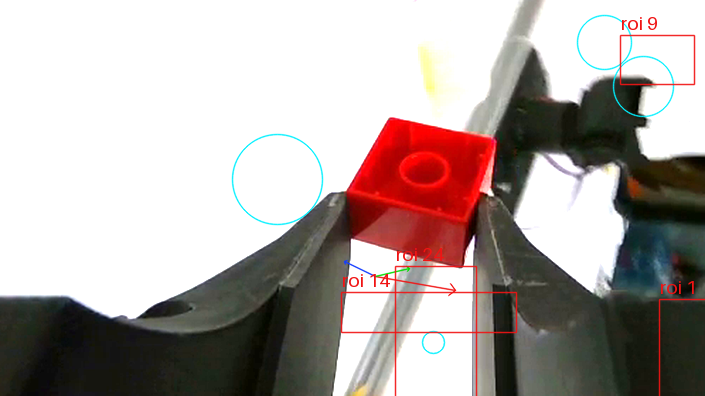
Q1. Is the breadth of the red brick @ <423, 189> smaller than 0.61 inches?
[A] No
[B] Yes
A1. A

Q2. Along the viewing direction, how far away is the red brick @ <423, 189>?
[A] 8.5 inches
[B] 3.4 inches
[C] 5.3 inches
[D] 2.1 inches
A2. C

